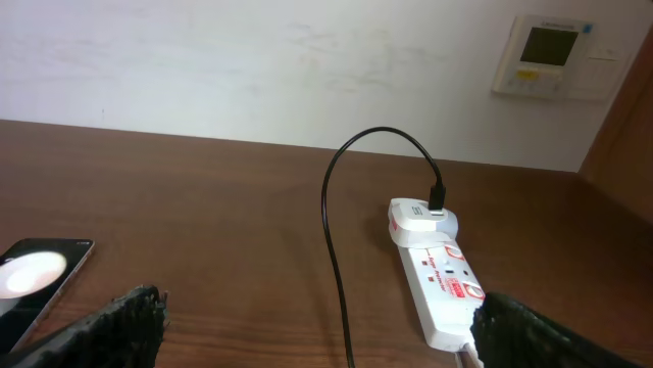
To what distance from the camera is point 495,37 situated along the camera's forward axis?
53.7cm

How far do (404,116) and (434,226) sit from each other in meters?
0.303

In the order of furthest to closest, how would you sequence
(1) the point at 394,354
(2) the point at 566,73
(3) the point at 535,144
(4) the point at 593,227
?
(3) the point at 535,144
(2) the point at 566,73
(4) the point at 593,227
(1) the point at 394,354

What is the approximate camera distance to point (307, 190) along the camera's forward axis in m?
0.486

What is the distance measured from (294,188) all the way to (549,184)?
46.8 centimetres

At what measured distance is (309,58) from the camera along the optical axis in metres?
0.546

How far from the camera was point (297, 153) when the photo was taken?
59.2 cm

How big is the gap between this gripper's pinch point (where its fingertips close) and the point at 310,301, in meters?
0.230

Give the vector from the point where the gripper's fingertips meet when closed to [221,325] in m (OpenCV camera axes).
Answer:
(-0.086, 0.085, 0.184)

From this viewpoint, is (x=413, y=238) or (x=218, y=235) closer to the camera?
(x=413, y=238)

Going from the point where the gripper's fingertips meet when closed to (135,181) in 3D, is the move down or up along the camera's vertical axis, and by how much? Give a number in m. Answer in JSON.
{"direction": "up", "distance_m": 0.037}

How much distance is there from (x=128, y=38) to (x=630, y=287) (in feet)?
2.511

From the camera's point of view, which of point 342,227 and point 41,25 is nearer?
point 342,227

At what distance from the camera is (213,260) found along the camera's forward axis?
34.3 centimetres

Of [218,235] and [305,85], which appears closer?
[218,235]

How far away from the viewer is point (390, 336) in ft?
0.939

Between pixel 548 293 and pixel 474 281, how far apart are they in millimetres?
101

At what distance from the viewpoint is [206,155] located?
54.6 cm

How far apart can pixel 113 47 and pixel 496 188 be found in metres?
0.673

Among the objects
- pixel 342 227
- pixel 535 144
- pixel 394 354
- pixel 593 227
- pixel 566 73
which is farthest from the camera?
pixel 535 144

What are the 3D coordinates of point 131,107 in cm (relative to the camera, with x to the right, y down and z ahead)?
(-33.8, -13.2, 57.8)

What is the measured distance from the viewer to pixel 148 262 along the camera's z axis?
0.331m

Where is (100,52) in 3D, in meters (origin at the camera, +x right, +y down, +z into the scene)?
(-0.362, -0.211, 0.532)

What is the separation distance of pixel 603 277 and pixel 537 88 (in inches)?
13.16

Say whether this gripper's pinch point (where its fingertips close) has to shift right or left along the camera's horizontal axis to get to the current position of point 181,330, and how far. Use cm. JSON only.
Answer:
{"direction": "left", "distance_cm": 11.7}

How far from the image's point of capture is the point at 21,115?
57.8 cm

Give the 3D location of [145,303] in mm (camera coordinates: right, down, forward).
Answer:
(-46, 31, 85)
